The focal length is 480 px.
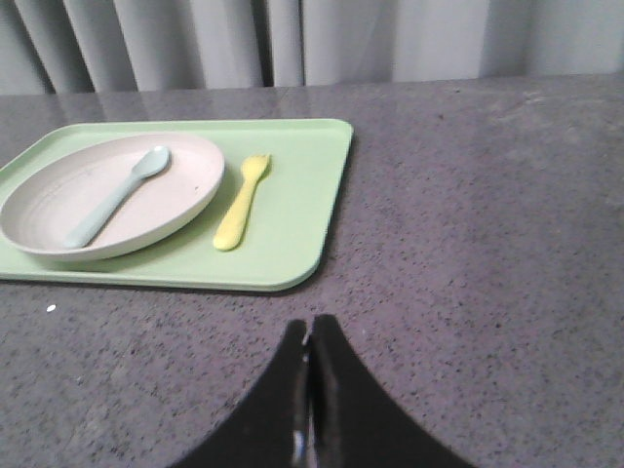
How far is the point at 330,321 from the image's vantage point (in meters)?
0.11

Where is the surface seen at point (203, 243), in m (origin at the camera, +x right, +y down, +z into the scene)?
(-0.088, 0.017, 0.397)

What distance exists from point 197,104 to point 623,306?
1.747ft

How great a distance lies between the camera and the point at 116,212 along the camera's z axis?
438 millimetres

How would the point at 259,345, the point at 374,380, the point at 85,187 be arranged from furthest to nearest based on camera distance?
the point at 85,187, the point at 259,345, the point at 374,380

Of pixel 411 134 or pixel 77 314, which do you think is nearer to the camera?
pixel 77 314

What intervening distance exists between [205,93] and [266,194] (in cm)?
29.7

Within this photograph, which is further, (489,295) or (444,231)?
(444,231)

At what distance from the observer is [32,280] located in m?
0.38

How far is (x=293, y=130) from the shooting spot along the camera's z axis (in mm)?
550

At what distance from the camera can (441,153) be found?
47.7cm

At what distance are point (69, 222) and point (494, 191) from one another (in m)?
0.38

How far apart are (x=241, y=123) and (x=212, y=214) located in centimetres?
17.0

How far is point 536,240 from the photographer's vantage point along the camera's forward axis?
0.36m

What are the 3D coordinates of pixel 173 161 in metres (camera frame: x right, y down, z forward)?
(-0.141, -0.064, 0.500)

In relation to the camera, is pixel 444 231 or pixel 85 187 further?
pixel 85 187

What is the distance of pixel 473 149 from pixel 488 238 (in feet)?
0.47

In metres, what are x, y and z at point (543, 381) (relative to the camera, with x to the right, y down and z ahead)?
(0.129, 0.087, 0.266)

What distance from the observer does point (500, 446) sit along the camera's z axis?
24.0 cm

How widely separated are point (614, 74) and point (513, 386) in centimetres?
48.6

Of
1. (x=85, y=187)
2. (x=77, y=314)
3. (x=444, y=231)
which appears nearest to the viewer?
(x=77, y=314)

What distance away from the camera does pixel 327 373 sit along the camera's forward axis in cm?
8.6

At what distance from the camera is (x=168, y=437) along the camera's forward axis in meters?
0.26
